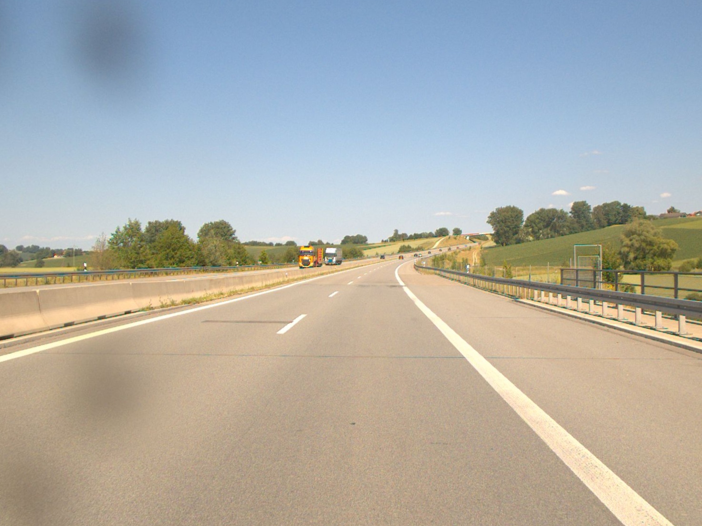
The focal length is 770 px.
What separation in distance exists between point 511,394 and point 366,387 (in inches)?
69.8

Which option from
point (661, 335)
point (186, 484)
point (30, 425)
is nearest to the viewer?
point (186, 484)

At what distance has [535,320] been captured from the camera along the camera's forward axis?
793 inches

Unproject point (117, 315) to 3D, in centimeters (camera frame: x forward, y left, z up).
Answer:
(2023, 603, -130)

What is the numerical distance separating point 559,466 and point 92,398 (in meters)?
5.31

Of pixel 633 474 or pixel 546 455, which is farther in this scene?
pixel 546 455

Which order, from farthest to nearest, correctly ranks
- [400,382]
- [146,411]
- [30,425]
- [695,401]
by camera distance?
1. [400,382]
2. [695,401]
3. [146,411]
4. [30,425]

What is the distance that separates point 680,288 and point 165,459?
52.0 ft

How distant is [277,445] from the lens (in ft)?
21.7

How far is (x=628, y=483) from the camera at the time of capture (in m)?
5.37

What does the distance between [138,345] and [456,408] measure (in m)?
7.63

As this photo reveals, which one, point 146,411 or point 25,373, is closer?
point 146,411

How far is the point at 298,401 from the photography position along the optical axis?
859 centimetres

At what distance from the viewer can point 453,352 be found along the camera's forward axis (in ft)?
43.2

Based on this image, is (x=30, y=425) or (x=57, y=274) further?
(x=57, y=274)

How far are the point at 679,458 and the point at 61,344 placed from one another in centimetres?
1137

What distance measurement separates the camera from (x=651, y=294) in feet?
67.3

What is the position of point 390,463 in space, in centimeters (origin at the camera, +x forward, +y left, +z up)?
(596, -31, -148)

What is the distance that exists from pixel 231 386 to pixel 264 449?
3289 millimetres

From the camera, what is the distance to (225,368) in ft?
36.2

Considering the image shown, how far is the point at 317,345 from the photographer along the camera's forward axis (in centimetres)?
1439

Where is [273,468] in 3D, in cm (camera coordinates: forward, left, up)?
(580, 58, -146)

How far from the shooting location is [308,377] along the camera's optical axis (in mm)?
10264
